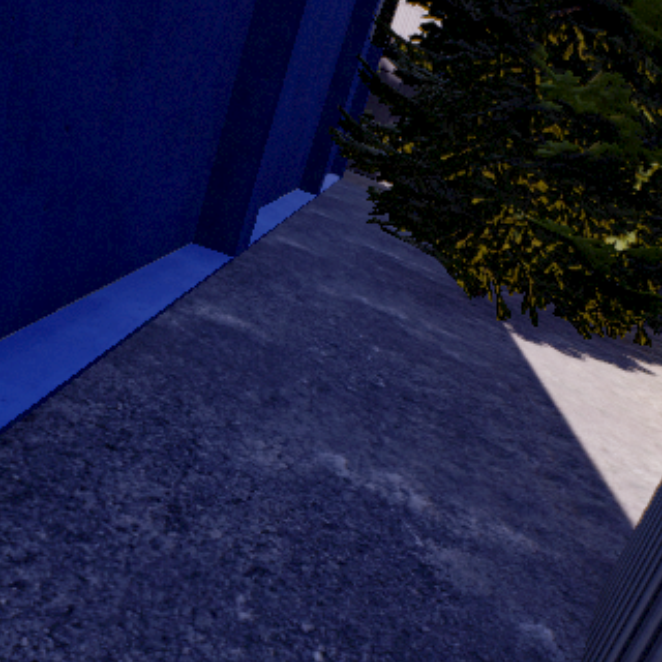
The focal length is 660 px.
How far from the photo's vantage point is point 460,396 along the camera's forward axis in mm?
6263

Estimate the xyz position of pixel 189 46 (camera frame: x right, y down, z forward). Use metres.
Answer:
(-1.14, -2.36, 5.95)

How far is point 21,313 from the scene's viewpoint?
4.48 m

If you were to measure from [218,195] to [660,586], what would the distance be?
6983 millimetres

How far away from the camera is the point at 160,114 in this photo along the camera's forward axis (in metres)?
5.79

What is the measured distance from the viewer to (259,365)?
17.7 ft

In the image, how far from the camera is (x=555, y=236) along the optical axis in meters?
10.1

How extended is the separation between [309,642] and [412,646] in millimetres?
478

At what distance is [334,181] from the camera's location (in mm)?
24521

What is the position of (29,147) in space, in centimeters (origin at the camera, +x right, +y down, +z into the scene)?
(-160, -98, 394)

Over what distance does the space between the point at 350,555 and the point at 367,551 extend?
12 cm

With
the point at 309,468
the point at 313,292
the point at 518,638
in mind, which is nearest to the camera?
the point at 518,638

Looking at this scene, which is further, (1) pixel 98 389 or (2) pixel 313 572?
(1) pixel 98 389

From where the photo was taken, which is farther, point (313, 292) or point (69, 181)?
point (313, 292)

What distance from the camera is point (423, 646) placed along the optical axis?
2.81 meters

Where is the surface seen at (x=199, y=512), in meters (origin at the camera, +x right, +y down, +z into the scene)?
(-0.63, 0.90, 3.30)

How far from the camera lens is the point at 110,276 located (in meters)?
5.88

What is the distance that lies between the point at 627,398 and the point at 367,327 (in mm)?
3818

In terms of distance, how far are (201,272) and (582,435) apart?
4.28m

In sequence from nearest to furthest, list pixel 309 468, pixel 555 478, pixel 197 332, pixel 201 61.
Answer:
pixel 309 468, pixel 555 478, pixel 197 332, pixel 201 61

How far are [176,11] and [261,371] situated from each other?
280cm

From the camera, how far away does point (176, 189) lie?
6.96 meters

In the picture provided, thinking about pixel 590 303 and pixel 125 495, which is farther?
pixel 590 303
